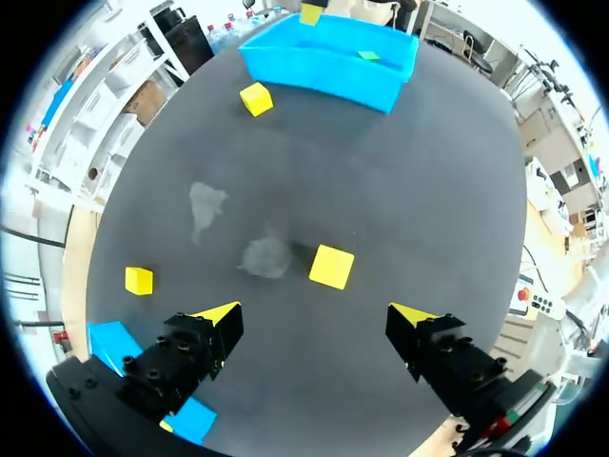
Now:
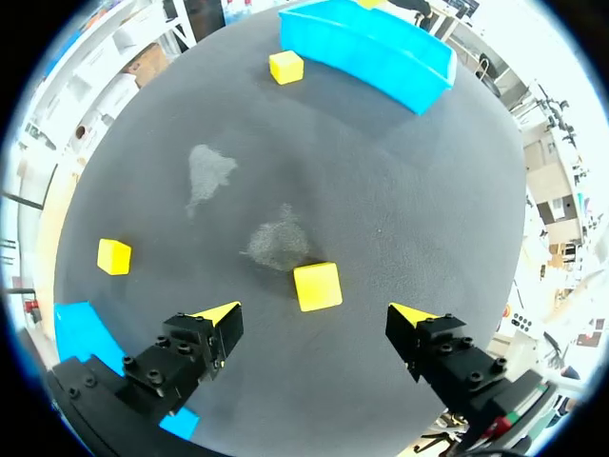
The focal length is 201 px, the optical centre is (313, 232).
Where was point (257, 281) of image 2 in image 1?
[254, 290]
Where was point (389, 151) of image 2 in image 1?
[361, 157]
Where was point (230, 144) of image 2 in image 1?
[220, 177]
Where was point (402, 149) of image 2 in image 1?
[374, 151]
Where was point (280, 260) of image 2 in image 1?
[269, 269]
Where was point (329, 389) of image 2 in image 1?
[331, 385]
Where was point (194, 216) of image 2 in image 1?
[199, 242]
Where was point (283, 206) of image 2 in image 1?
[268, 223]
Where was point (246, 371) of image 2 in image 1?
[254, 371]
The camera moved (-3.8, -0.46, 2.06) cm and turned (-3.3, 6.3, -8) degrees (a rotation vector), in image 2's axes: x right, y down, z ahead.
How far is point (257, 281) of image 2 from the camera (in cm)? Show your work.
In image 1: (254, 290)
Lens distortion: small
Without the rotation = (254, 290) rotated by (3.3, -6.3, 8) degrees = (223, 269)
Parallax in x = 223 - 257 = -34 px
Pixels from centre = 223 - 313 = -90 px
Depth = (focal length * move right - pixels from centre * move ahead) / parallax = (201 * (-3.8) - (-90) * 2.06) / (-34) = (-763.8 - (-185.4)) / (-34) = -578.4 / (-34) = 17.0 cm
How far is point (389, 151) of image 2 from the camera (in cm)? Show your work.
In image 1: (361, 157)
Lens distortion: too large to triangulate
Depth by eye ~ 19.0 cm
